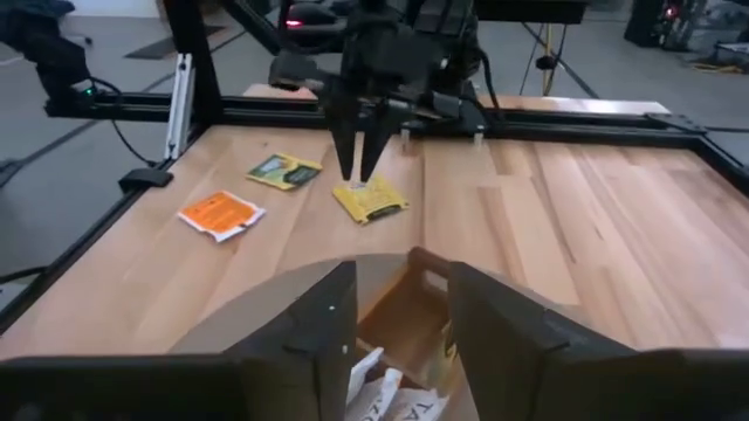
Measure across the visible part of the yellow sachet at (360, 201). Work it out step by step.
Physical size ≈ 6.6 cm
Endpoints: (342, 208), (393, 189)
Size in pixels = √((393 - 342)² + (208 - 189)²) = 54 px
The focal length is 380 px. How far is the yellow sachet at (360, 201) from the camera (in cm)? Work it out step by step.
Distance from the camera = focal length · physical size / size in pixels = 380 · 6.6 / 54 = 46.4 cm
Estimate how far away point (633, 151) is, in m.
0.539
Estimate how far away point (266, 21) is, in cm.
51.3
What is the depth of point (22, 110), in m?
2.607
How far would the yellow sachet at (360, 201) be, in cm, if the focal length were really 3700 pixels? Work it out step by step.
Distance from the camera = focal length · physical size / size in pixels = 3700 · 6.6 / 54 = 452.2 cm
